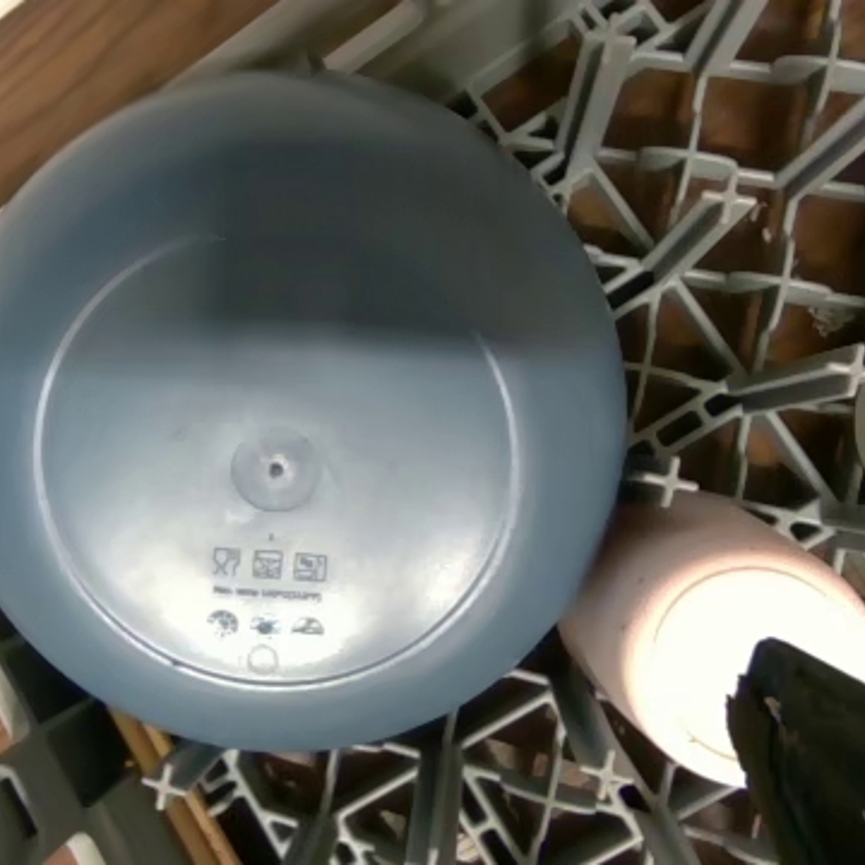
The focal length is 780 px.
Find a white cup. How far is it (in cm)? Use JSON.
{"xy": [707, 585], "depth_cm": 17.9}
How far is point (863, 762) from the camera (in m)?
0.072
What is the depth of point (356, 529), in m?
0.194
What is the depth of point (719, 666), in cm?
17.7
